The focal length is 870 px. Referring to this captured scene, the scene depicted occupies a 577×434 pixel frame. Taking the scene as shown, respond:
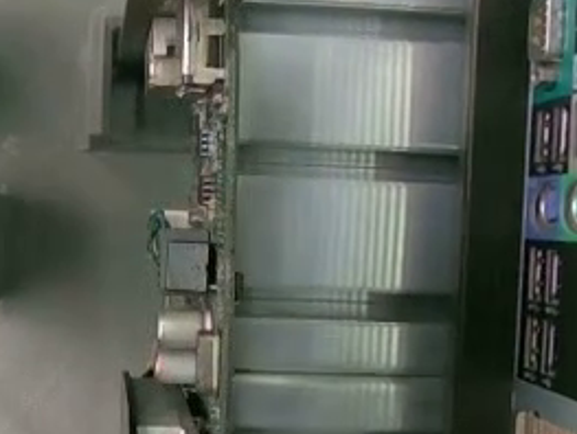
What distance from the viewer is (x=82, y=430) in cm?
23.1

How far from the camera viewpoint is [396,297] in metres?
0.254

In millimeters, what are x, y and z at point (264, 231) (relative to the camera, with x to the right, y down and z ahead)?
(-8, 4, 247)

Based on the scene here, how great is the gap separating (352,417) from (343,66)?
10.0 cm

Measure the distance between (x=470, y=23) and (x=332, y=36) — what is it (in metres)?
0.036

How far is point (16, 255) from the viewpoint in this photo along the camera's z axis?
227 mm

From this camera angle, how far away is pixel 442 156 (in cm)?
25.7

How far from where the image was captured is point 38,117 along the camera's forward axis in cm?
22.8

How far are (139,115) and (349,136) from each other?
0.068m

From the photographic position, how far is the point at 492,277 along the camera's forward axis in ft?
0.791

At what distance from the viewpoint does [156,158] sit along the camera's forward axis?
0.770ft

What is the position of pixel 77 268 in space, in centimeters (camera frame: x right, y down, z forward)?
(-5.8, 1.4, 23.0)

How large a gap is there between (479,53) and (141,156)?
0.093m

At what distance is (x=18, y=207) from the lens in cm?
22.6

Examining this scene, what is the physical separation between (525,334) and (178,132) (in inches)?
4.11

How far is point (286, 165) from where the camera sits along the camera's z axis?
0.814 ft

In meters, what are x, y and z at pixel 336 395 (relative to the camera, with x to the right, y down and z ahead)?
(0.013, 0.051, 0.251)
